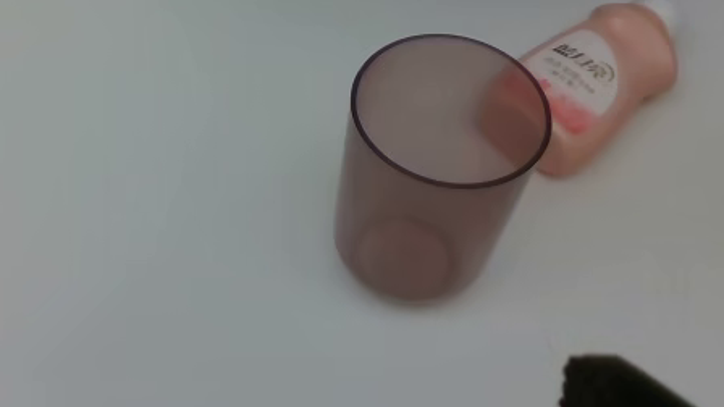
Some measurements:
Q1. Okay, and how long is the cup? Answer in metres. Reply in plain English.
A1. Somewhere around 0.107 m.

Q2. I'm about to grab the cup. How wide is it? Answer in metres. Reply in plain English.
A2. That'd be about 0.064 m.

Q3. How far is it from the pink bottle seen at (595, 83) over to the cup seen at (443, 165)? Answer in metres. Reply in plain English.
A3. Roughly 0.090 m in a straight line.

